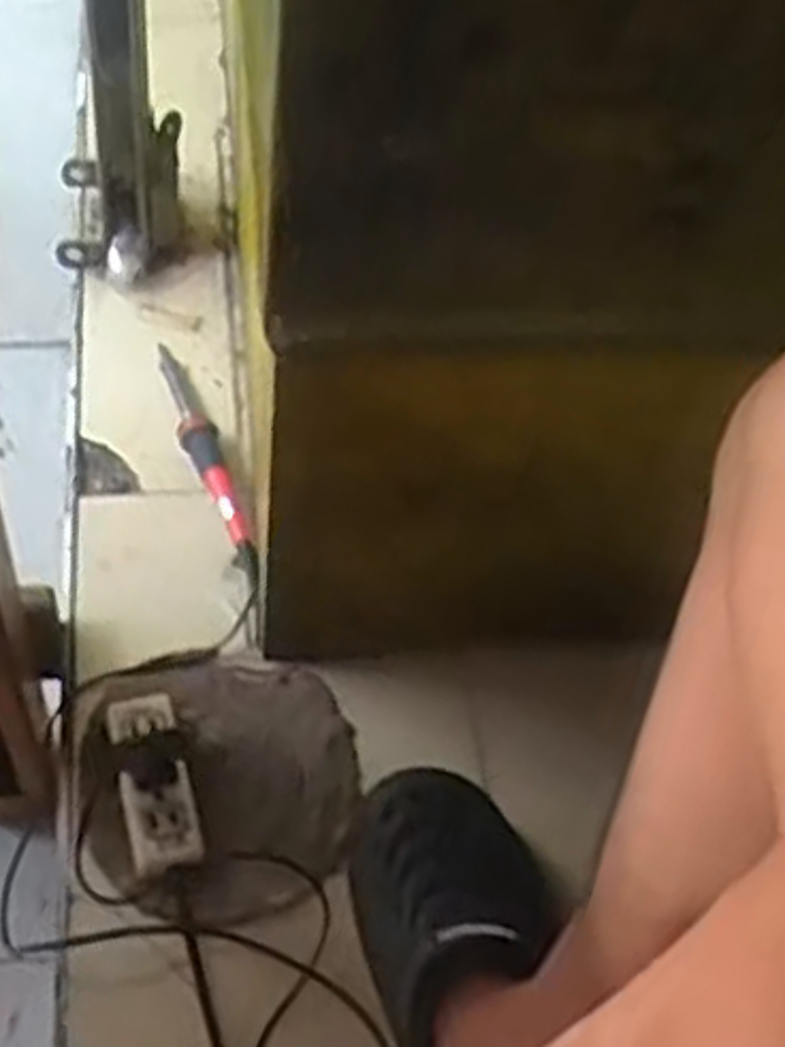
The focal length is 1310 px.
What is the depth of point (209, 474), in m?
0.985
